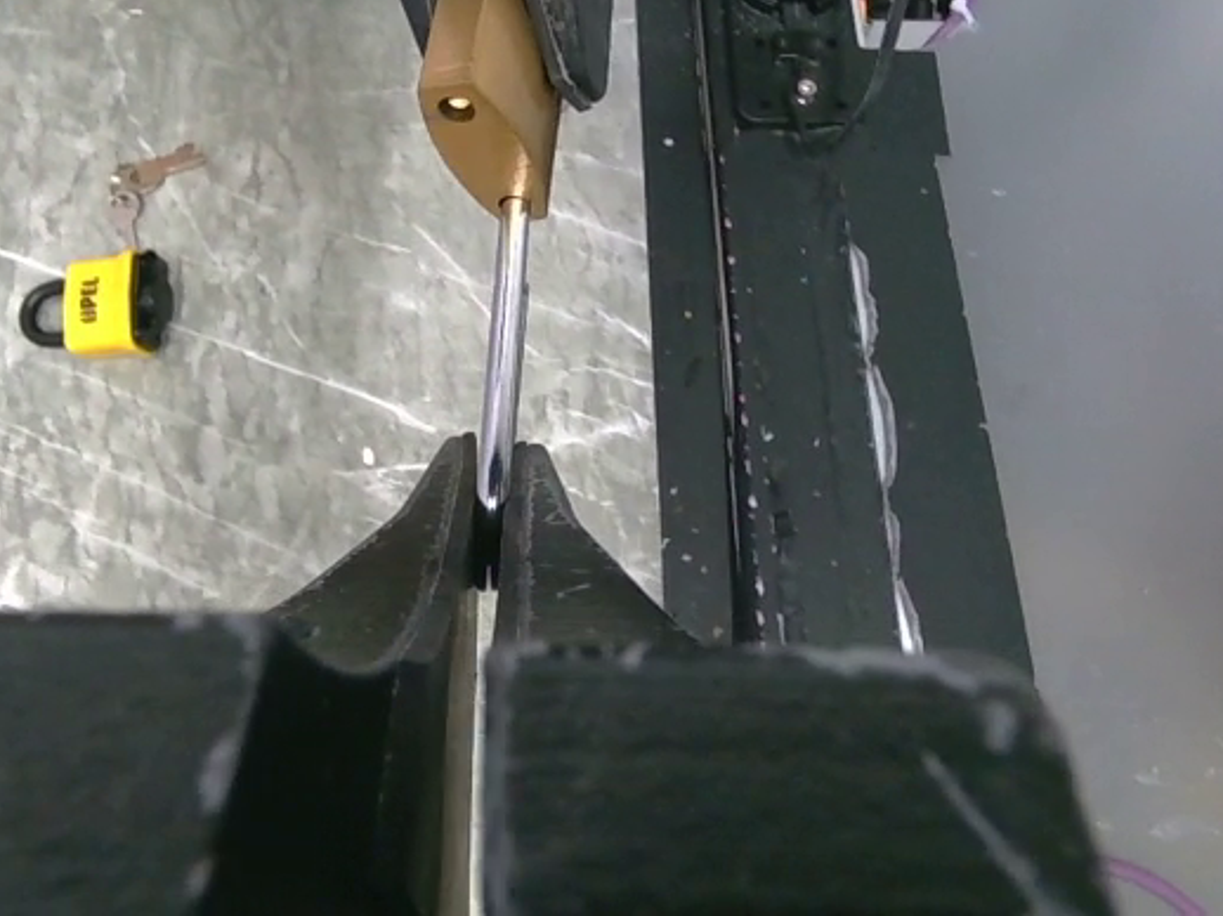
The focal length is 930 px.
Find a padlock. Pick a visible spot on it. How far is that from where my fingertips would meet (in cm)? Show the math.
Where the fingertips would meet: pixel (503, 465), depth ~ 14.9 cm
Padlock: pixel (114, 301), depth ~ 42.0 cm
Ahead = object depth - fingertip depth = 42.0 - 14.9 = 27.1 cm
Right of the fingertips ~ -18.8 cm
Down from the fingertips ~ -4.2 cm
Distance = sqrt(ahead**2 + right**2 + down**2) = sqrt(27.1**2 + (-18.8)**2 + (-4.2)**2) = 33.2 cm
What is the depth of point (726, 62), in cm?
50.0
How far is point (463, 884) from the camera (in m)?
0.097
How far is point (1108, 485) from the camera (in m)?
0.425
